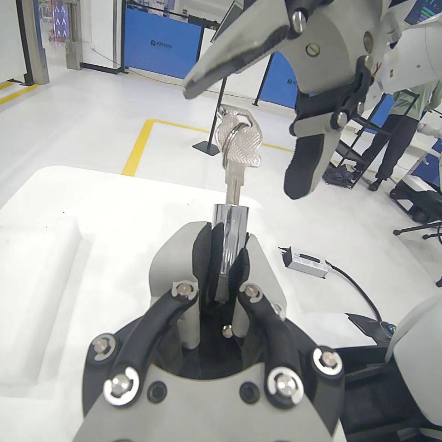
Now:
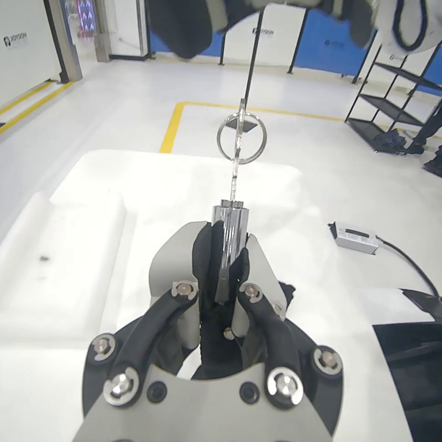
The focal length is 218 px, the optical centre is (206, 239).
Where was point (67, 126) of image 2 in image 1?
[26, 130]
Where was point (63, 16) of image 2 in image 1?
[35, 18]
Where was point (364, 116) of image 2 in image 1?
hidden
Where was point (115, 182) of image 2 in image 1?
[70, 203]
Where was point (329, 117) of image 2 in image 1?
[288, 149]
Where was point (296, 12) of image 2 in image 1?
hidden
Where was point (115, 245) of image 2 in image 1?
[65, 275]
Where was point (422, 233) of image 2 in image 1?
[365, 259]
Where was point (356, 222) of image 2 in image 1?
[309, 248]
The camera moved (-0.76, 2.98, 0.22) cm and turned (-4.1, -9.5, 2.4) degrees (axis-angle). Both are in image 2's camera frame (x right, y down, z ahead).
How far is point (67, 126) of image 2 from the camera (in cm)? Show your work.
In image 1: (26, 130)
Lens distortion: too large to triangulate
Depth ≈ 203.6 cm
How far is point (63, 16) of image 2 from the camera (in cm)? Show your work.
In image 1: (35, 18)
Lens distortion: too large to triangulate
Depth ≈ 248.2 cm
